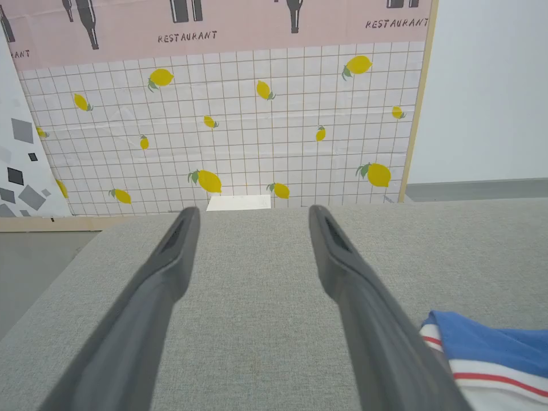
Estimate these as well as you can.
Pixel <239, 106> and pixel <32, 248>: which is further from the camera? pixel <32, 248>
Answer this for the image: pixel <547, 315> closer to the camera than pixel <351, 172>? yep
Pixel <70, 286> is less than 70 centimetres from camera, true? yep
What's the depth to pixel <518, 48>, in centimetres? 90.3 centimetres
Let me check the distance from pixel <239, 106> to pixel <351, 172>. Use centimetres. 40.4 centimetres
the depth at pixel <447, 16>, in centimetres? 84.5 centimetres
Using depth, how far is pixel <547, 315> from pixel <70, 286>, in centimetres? 49.9 centimetres
